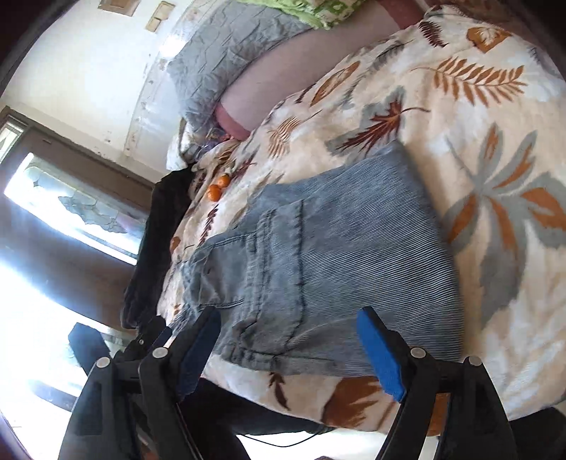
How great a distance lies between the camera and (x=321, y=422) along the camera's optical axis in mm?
151

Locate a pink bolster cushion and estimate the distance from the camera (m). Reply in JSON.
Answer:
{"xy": [283, 81], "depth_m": 0.506}

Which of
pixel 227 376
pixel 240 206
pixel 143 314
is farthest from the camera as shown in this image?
pixel 143 314

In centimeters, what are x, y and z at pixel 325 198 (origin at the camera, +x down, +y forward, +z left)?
(-5.2, 21.5, -4.0)

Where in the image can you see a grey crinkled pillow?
(226,53)

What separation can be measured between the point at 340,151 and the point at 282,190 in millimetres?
95

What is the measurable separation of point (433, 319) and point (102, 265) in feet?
4.648

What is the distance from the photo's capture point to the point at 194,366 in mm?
75

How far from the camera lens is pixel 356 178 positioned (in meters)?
0.193

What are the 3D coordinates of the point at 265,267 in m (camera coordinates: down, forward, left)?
(0.020, 0.242, 0.024)

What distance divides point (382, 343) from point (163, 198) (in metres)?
0.897

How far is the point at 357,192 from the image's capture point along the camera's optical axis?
0.614ft

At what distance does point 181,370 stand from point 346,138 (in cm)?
30.1

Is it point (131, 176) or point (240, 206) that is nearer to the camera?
point (240, 206)

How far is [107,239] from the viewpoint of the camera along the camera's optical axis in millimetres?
981

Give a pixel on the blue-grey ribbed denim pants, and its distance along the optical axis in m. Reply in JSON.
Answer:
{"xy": [329, 255], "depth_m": 0.185}

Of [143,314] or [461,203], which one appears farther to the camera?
[143,314]

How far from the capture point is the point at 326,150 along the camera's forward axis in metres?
0.270

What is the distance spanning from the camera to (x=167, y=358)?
6.6 centimetres

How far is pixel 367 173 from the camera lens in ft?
0.602
